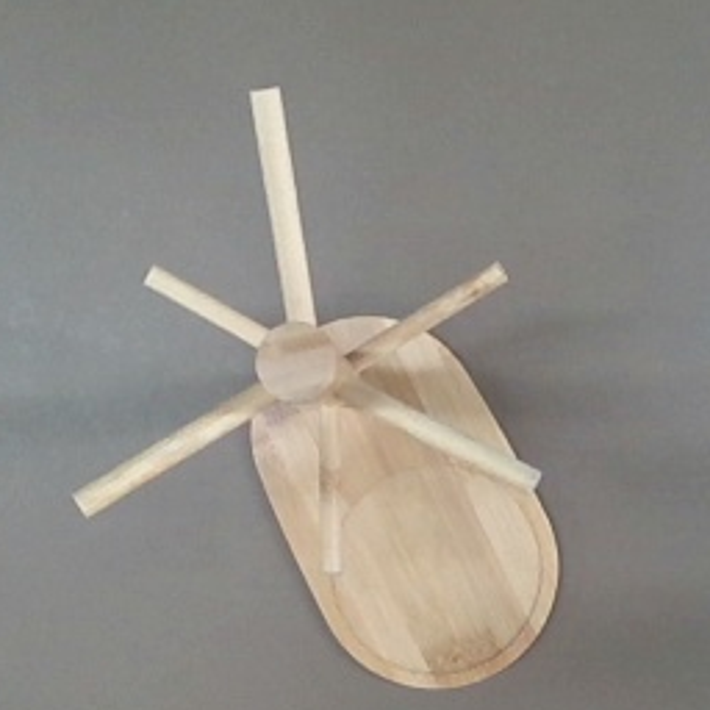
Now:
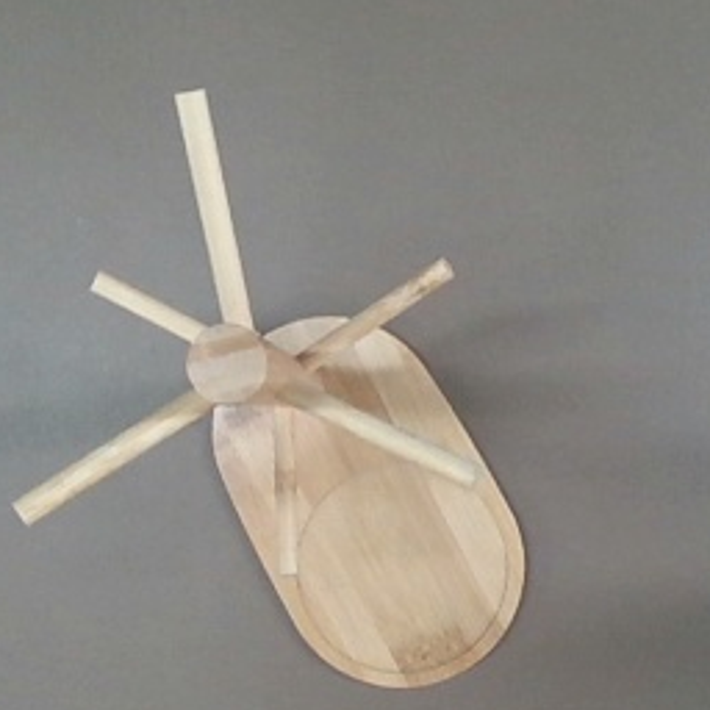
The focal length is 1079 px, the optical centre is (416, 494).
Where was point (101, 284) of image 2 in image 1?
[154, 278]
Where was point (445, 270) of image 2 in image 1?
[499, 273]
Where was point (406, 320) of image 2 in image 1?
[452, 323]
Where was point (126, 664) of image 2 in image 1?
[157, 657]
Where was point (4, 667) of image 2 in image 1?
[35, 656]
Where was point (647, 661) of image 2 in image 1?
[677, 669]
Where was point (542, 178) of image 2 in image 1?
[587, 185]
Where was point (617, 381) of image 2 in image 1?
[656, 389]
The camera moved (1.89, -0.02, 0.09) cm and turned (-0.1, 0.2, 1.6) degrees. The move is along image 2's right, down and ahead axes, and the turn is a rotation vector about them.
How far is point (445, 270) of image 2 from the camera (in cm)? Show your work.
Same point in image 1: (499, 273)
Lens distortion: small
With the camera's turn undone = (499, 273) rotated by (0.1, -0.2, -1.6) degrees = (489, 269)
Disparity in x = 489 - 445 = 44 px
Pixels from centre = 489 - 416 = 73 px
Depth = (focal length · move right - pixels from centre · move ahead) / disparity = (1079 · 1.89 - 73 · 0.09) / 44 = (2039.31 - 6.57) / 44 = 2032.74 / 44 = 46.2 cm
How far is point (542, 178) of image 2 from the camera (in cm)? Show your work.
Same point in image 1: (587, 185)
Lens distortion: small
With the camera's turn undone = (587, 185) rotated by (0.1, -0.2, -1.6) degrees = (575, 179)
Disparity in x = 575 - 542 = 33 px
Pixels from centre = 575 - 416 = 159 px
Depth = (focal length · move right - pixels from centre · move ahead) / disparity = (1079 · 1.89 - 159 · 0.09) / 33 = (2039.31 - 14.31) / 33 = 2025 / 33 = 61.4 cm
